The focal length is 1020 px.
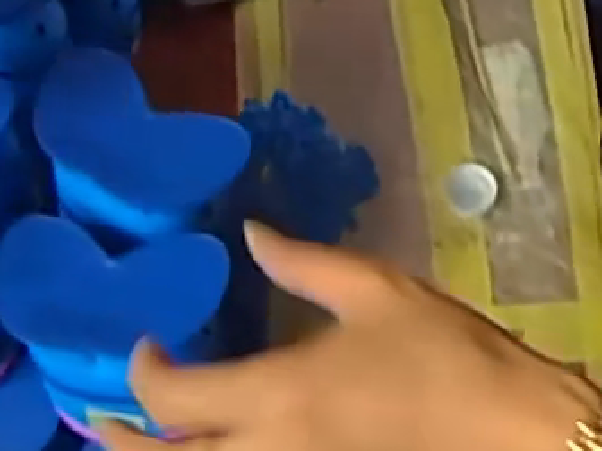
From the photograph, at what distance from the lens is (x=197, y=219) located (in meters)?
0.454

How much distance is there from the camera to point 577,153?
0.592 metres

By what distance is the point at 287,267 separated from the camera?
1.153 feet

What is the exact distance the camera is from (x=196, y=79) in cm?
67.3

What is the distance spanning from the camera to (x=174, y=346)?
1.367ft

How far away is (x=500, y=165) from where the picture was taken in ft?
1.960

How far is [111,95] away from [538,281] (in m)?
0.264

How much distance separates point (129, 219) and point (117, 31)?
0.217m

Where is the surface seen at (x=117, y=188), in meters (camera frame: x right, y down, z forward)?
(-0.079, -0.016, 0.447)

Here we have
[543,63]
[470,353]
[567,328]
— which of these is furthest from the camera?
[543,63]

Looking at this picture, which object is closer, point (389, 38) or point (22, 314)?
point (22, 314)

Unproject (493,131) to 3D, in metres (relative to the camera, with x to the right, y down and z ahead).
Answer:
(0.116, -0.057, 0.605)

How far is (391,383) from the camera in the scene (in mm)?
309

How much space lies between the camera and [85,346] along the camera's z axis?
42.1 centimetres

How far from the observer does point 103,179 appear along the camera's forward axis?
0.447 meters

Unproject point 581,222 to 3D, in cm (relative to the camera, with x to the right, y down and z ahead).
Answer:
(16.3, -0.2, 58.1)

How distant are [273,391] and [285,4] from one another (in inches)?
15.80

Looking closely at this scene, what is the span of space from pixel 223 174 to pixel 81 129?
0.063 metres

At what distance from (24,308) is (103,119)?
0.088m

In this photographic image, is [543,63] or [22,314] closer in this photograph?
[22,314]

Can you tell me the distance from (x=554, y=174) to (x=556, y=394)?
31.2 cm

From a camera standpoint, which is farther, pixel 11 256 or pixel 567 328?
pixel 567 328

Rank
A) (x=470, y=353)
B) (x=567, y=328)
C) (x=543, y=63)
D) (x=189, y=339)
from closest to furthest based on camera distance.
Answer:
1. (x=470, y=353)
2. (x=189, y=339)
3. (x=567, y=328)
4. (x=543, y=63)
